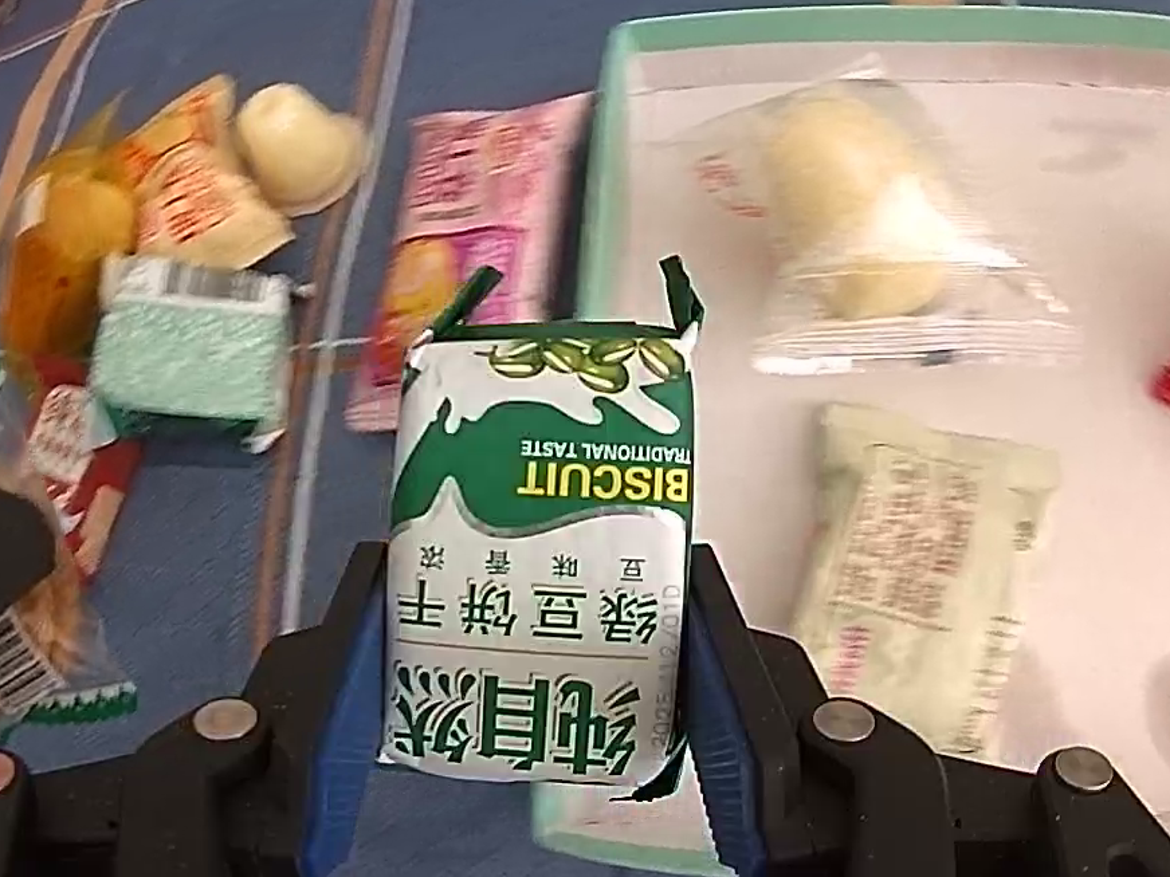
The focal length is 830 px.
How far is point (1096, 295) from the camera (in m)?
0.191
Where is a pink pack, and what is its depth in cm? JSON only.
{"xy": [490, 173], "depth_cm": 22.8}
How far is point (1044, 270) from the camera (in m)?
0.199
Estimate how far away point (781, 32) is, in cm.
23.4
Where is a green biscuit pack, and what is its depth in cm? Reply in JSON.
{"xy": [542, 500], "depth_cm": 10.3}
